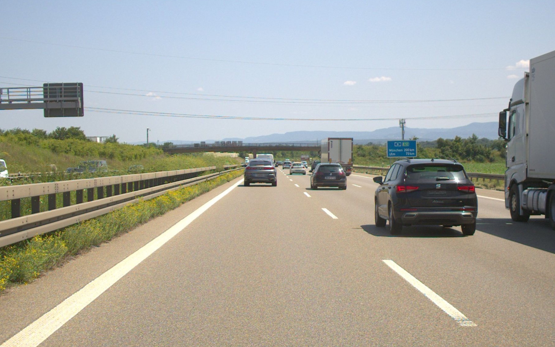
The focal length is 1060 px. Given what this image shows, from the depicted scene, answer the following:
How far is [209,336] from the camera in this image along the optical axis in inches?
371

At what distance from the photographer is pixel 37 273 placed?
12.8m

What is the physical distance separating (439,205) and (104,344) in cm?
1195

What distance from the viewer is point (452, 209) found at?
19817 mm

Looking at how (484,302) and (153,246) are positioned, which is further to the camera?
(153,246)

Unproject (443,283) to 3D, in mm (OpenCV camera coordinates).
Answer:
(2156, 1425, 13712)

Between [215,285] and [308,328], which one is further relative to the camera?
[215,285]

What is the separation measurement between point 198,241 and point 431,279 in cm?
695

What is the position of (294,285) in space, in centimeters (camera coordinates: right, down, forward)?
(21, 142, 1343)

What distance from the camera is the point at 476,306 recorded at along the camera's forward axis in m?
11.5

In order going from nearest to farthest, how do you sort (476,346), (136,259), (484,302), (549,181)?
(476,346) → (484,302) → (136,259) → (549,181)

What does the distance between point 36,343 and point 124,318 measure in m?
1.59

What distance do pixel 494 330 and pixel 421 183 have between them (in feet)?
34.1

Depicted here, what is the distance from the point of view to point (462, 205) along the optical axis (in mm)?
19901

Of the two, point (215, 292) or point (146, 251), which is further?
point (146, 251)

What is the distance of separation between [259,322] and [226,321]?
340mm

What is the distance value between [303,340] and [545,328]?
2.48 m

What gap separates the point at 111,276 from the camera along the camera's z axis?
1414 cm

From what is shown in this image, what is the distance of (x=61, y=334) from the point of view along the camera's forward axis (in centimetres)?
945

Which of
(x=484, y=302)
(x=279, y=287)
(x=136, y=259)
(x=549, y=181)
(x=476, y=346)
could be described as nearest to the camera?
(x=476, y=346)

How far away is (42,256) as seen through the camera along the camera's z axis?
13724mm

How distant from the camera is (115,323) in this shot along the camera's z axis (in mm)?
10049

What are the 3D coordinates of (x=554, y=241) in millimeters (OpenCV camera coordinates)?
(5635, 1367, 21517)
